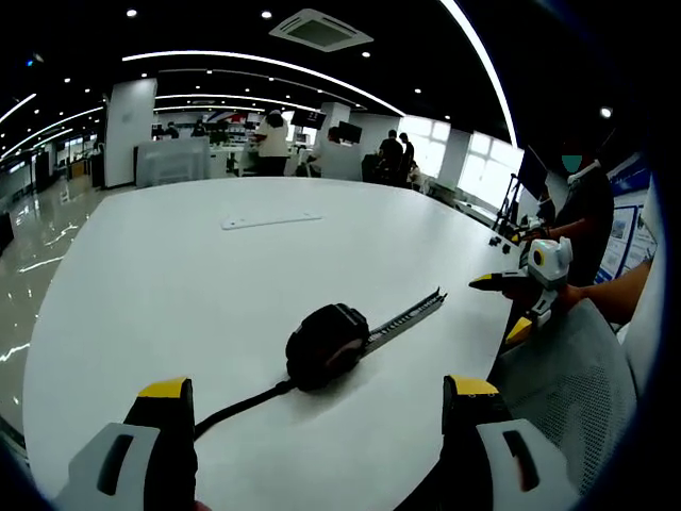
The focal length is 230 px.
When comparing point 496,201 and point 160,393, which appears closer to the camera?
point 160,393

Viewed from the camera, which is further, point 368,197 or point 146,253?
point 368,197

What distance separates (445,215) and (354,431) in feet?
4.168

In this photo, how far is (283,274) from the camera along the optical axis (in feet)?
1.252

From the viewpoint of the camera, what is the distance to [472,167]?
424.8 centimetres

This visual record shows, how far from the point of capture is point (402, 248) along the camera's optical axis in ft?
1.927

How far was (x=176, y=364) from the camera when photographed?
7.62 inches

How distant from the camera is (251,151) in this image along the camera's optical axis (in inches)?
110.85

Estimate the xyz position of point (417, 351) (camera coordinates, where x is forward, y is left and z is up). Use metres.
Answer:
(0.285, -0.125, -0.115)

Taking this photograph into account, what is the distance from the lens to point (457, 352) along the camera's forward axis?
29.2 cm

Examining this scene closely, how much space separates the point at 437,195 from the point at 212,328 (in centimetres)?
489.2

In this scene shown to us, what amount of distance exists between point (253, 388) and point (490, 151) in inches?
238.08

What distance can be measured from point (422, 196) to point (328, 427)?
1.760 meters

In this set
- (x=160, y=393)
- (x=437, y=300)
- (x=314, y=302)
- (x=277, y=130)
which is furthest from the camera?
(x=277, y=130)

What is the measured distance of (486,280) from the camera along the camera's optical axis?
1.084 ft

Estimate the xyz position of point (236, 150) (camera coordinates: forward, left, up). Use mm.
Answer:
(3044, 1456, 1886)

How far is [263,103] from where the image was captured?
17.198 ft

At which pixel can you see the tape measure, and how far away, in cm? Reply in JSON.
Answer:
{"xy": [327, 346], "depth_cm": 18.9}
